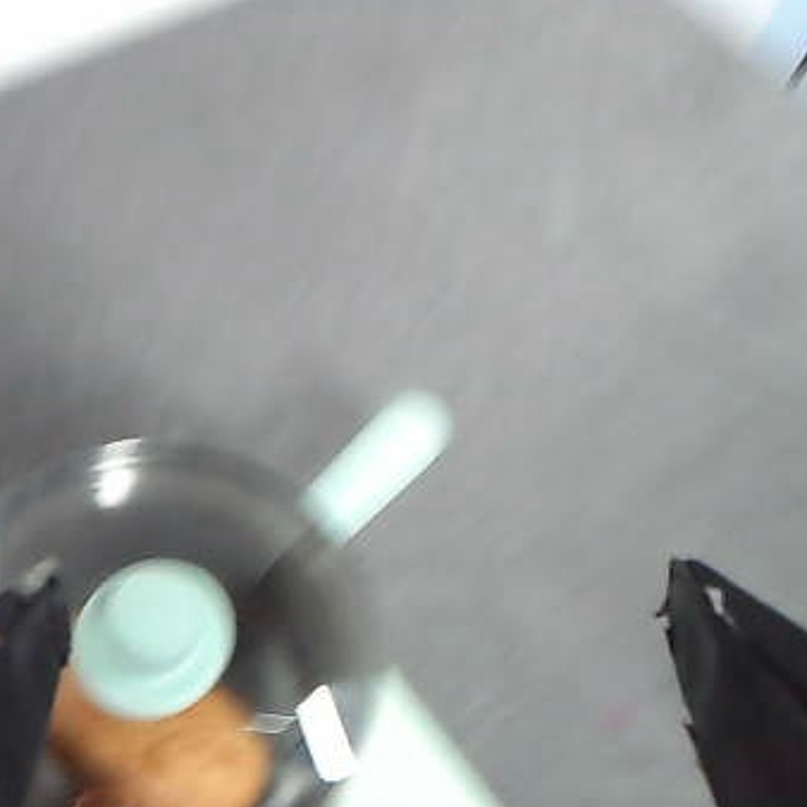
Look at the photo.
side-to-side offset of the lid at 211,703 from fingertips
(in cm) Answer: left: 5.3 centimetres
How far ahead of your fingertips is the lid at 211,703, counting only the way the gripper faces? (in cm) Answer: 19.0 centimetres
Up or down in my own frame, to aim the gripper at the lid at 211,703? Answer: down
